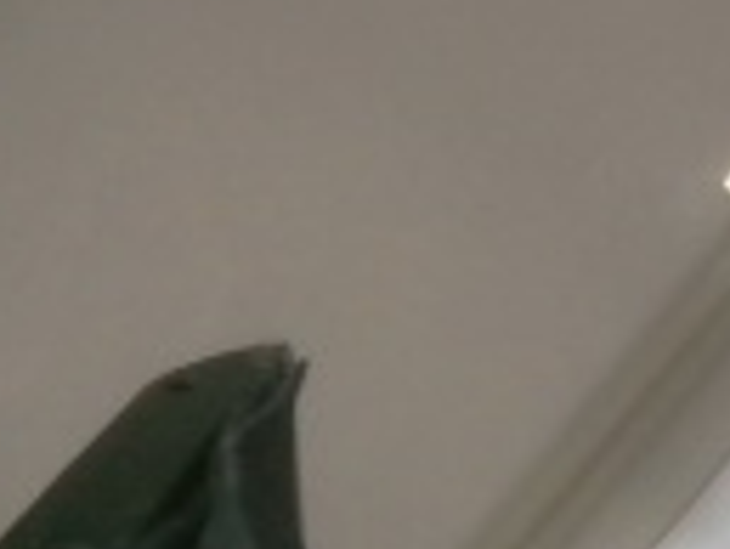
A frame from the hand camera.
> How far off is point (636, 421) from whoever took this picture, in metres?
0.156
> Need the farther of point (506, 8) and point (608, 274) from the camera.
point (506, 8)
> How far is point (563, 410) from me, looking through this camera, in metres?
0.162
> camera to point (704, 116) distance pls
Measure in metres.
0.171
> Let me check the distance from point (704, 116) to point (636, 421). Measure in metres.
0.046
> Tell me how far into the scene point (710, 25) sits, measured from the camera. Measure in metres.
0.178
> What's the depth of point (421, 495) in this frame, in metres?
0.168
